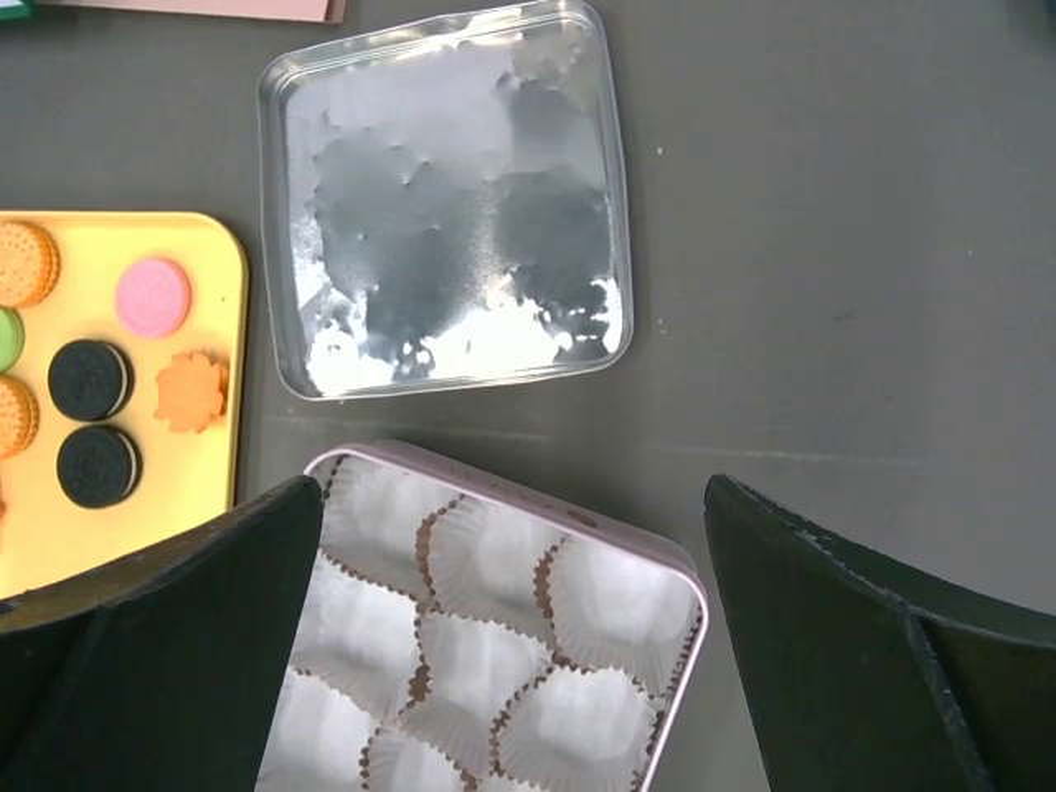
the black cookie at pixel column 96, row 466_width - 1.9 in
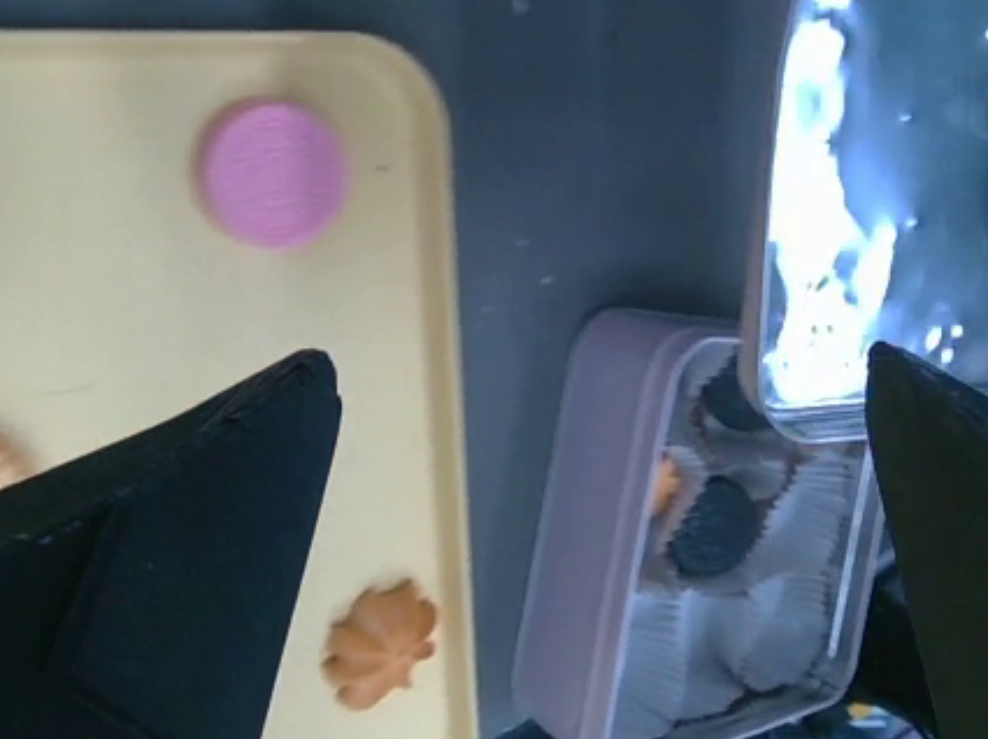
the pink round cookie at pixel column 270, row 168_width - 1.8 in
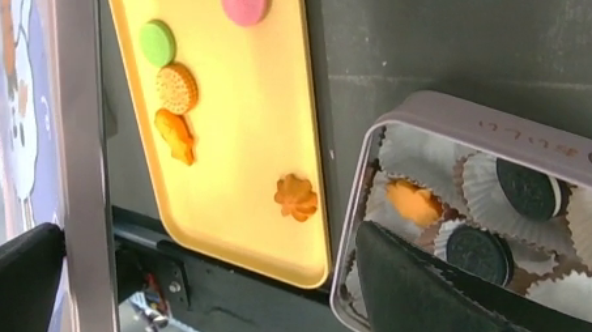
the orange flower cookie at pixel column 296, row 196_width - 1.5 in
